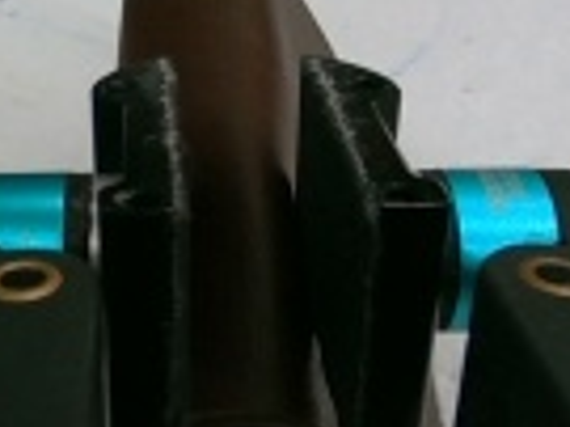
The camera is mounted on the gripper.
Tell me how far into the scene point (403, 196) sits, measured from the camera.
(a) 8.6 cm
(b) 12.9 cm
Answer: (a)
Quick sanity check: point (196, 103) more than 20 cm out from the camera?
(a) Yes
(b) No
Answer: (b)
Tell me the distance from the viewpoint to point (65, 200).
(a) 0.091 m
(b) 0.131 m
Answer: (a)
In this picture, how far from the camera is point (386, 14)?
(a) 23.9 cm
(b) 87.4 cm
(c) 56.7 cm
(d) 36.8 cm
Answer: (a)
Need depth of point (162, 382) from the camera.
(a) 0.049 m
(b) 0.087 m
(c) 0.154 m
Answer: (b)
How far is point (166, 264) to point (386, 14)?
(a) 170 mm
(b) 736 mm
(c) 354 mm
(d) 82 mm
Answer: (a)
